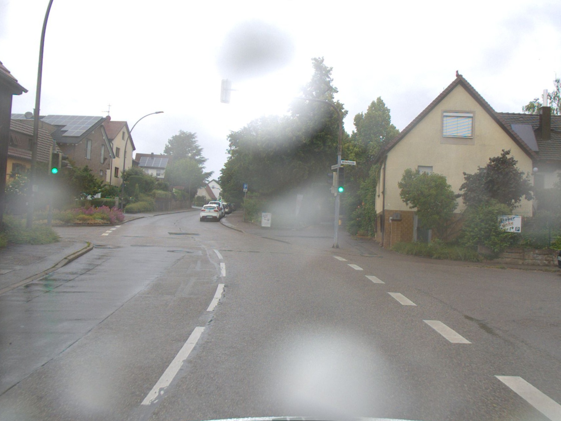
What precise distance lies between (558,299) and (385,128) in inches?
2017

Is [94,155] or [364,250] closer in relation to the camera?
[364,250]

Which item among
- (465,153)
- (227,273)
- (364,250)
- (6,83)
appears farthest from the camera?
(465,153)

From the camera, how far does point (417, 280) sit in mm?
13815

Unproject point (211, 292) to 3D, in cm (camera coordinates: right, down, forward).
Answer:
(-124, 141, 1027)

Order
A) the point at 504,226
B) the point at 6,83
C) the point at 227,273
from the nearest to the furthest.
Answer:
1. the point at 227,273
2. the point at 6,83
3. the point at 504,226

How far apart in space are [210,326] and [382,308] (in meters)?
3.26

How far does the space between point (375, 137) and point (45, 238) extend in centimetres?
4612

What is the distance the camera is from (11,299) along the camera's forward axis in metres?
9.15

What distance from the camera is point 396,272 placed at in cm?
1556

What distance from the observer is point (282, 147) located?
1772 inches

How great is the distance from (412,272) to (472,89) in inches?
555

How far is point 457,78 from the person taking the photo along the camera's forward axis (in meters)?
26.6

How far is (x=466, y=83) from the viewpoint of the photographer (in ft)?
87.2

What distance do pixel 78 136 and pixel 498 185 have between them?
52891 mm

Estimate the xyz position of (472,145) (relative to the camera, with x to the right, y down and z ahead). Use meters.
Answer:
(9.08, -2.94, 26.57)

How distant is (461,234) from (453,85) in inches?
288

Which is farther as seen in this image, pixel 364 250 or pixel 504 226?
pixel 364 250

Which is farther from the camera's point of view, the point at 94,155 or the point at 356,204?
the point at 94,155

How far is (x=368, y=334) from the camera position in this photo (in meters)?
7.27

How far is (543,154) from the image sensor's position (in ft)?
103

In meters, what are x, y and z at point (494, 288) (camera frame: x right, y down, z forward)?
(4.84, 1.67, 12.73)

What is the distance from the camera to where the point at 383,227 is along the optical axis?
1067 inches
